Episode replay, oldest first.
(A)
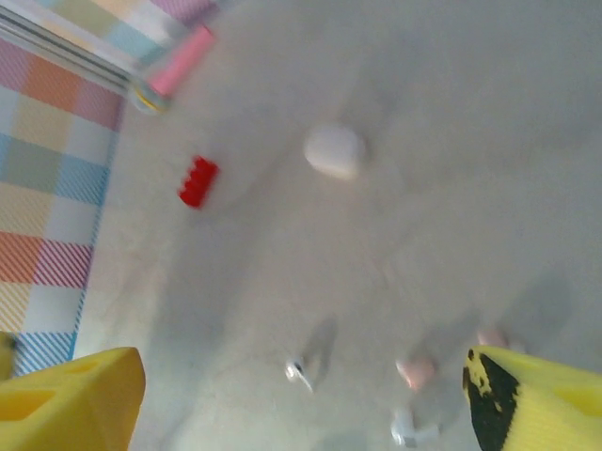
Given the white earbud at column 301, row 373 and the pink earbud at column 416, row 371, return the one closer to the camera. pink earbud
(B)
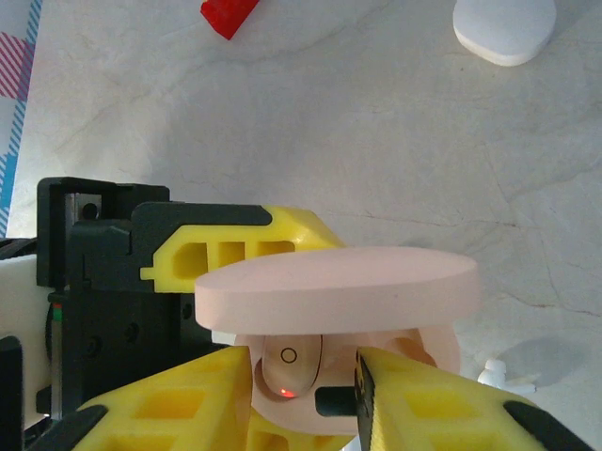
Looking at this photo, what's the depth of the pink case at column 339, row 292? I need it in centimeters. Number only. 6.1
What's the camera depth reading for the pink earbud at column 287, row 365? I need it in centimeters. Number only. 9.4
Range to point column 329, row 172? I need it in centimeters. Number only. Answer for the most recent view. 30.3
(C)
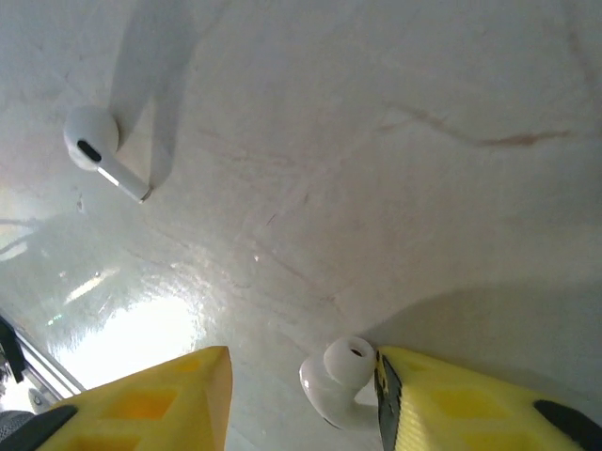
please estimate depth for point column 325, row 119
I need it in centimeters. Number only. 7.8
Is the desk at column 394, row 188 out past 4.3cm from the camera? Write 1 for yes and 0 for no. 1
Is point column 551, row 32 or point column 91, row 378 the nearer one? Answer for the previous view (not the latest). point column 91, row 378
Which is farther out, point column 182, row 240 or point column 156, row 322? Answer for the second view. point column 156, row 322
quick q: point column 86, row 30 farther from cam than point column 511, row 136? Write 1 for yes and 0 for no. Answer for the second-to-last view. 1
